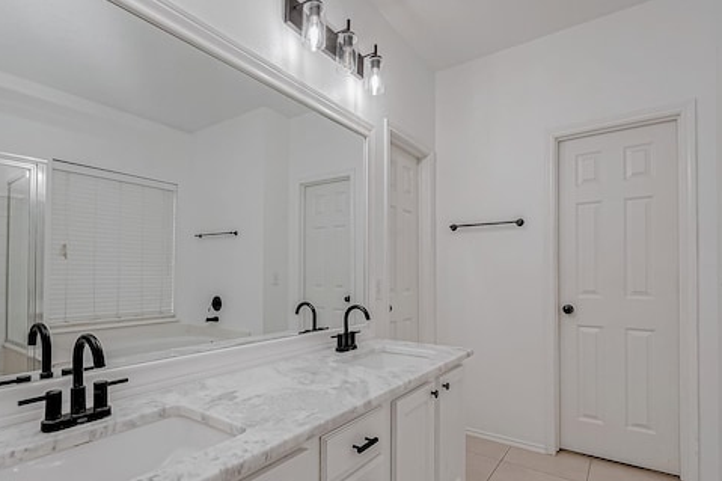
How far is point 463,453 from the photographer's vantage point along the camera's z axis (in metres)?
1.90

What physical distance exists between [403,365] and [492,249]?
155 centimetres

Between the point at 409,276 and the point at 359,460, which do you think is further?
the point at 409,276

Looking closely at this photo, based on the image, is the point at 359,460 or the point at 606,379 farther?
the point at 606,379

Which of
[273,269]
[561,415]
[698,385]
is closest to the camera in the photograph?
[273,269]

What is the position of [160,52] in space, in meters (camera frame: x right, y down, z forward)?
(-0.67, -0.61, 1.28)

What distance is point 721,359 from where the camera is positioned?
7.00ft

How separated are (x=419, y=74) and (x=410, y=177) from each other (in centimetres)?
75

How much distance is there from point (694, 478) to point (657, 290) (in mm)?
1054

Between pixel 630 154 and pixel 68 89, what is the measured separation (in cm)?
296

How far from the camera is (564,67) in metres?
2.82

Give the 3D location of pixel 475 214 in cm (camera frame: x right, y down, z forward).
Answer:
(84, -18, 300)

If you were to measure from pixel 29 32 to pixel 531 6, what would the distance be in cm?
261

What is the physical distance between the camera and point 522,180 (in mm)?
2858

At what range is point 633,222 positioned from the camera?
2.58 m

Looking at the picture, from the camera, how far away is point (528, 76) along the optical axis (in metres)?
2.93

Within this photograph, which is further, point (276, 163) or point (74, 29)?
point (276, 163)

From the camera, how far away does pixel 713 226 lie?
2.29 m

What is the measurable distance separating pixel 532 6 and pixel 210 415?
2.85m

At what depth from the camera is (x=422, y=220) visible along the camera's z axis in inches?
121

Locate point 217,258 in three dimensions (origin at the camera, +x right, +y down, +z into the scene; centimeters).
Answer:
(-54, 7, 141)

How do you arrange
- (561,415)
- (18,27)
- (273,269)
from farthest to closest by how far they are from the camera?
(561,415) > (273,269) > (18,27)

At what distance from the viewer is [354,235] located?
84.8 inches
